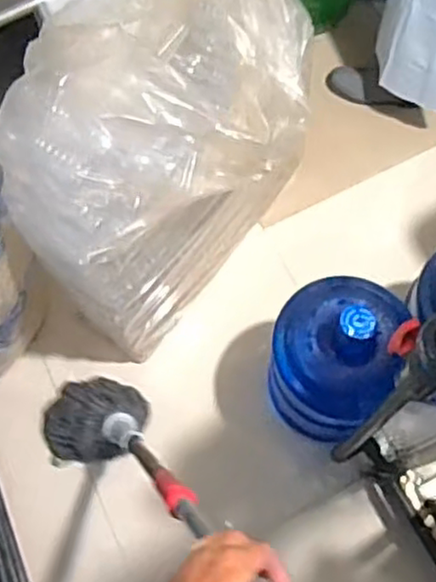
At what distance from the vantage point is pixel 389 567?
1.409 meters

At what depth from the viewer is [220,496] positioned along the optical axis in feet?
4.966

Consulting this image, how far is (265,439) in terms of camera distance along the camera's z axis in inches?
60.57

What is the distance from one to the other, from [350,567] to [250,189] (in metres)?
0.789

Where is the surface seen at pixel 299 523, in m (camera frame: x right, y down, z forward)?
(0.171, 0.484, 1.478)

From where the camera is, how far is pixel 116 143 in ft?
3.247

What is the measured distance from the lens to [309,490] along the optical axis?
1503 millimetres

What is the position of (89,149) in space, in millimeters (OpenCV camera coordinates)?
(-185, -204, 971)

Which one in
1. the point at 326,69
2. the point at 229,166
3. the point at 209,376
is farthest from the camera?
the point at 326,69

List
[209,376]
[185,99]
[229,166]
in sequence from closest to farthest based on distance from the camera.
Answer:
1. [185,99]
2. [229,166]
3. [209,376]

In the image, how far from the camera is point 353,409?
123.3 centimetres

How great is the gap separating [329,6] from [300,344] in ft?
3.226

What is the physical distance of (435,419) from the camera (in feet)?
4.693

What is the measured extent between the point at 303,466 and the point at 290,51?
87.8 centimetres

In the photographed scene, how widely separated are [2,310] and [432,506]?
896 millimetres

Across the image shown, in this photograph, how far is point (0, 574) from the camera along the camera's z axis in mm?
1414

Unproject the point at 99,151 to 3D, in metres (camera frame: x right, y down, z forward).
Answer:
(-0.172, -0.202, 0.977)

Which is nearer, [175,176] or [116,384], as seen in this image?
[175,176]

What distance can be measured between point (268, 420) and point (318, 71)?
2.966ft

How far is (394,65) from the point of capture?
1.540 meters

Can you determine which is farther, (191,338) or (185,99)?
(191,338)

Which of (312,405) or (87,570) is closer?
(312,405)

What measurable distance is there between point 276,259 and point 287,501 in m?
0.539
